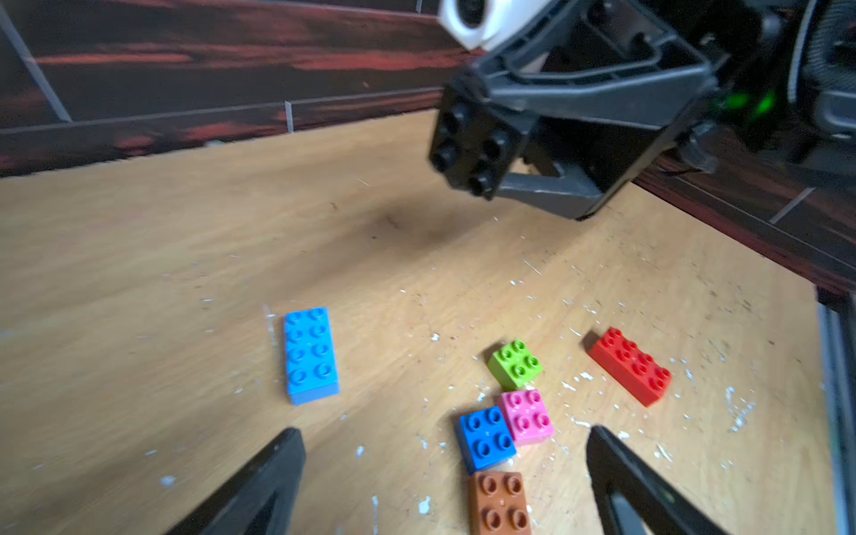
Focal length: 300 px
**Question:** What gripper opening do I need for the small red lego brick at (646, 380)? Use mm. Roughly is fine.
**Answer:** 35 millimeters

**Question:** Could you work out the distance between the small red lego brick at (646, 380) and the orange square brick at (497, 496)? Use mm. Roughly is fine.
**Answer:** 171 millimeters

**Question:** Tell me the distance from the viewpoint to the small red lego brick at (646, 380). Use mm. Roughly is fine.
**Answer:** 263 millimeters

